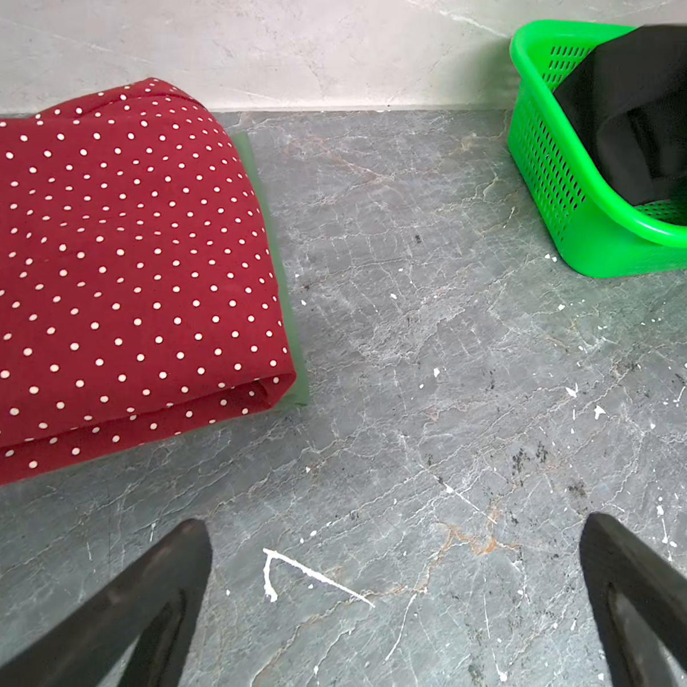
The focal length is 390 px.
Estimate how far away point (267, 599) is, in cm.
21.1
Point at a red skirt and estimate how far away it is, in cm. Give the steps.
Position in the image: (55, 267)
Edges: (13, 118), (78, 461)
Size in the image = √((78 − 13)² + (461 − 118)²) = 349 px
Real size ≈ 19.6 cm
Depth = focal length × real size / size in the image = 390 × 19.6 / 349 = 21.9 cm
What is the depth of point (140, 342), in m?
0.20
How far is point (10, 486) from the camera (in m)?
0.22
